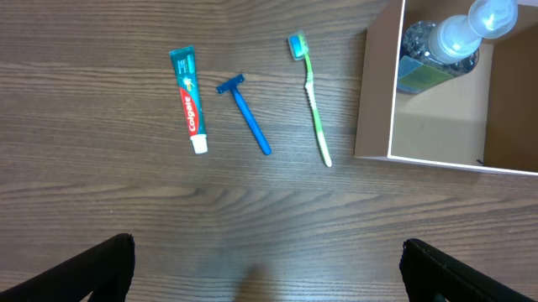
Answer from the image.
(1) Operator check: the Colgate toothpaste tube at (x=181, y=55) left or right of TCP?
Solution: left
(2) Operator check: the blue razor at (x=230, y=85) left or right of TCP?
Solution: left
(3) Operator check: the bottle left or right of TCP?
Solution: right
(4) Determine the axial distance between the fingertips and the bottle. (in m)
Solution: 0.208
